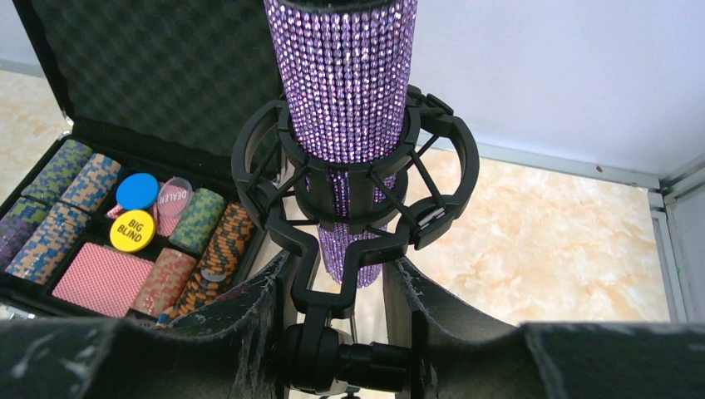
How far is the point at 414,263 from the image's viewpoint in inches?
17.02

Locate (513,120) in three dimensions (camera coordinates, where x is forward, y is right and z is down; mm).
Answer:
(480, 215, -110)

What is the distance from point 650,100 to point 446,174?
24.4cm

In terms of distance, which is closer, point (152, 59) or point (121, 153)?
point (152, 59)

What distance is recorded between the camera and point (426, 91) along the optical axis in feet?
1.525

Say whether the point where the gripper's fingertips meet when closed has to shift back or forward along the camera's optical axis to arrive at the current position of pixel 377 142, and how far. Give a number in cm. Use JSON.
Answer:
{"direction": "back", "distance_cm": 2.8}

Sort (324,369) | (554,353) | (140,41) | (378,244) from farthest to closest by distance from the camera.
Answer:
(140,41), (378,244), (324,369), (554,353)

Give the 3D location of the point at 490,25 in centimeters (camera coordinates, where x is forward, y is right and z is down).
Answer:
(36.9, 14.3, -18.3)

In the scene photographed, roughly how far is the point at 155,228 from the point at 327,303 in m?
0.384

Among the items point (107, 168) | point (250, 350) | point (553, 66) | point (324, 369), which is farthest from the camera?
point (107, 168)

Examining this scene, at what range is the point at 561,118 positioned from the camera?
0.459 metres

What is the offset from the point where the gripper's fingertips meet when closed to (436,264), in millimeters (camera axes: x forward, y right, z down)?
(283, 105, 55)

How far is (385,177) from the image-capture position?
0.425 feet

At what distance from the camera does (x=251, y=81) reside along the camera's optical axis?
365mm

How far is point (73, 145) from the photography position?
438 mm

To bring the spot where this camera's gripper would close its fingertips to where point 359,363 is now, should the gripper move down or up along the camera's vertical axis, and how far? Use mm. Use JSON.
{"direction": "down", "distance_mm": 22}

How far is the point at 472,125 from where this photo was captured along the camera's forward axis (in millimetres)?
503

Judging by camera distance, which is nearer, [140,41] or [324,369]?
[324,369]

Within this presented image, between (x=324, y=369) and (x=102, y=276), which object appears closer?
(x=324, y=369)

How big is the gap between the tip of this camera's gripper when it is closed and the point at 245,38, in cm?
27.4

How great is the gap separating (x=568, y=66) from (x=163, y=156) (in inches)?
19.07

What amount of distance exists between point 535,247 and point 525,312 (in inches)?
3.30

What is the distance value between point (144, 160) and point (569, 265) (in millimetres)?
538

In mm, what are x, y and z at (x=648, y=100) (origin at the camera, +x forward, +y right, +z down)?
(409, 341, -117)

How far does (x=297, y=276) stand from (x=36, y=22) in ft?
1.568

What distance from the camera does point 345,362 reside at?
3.78 inches

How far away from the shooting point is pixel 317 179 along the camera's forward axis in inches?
5.04
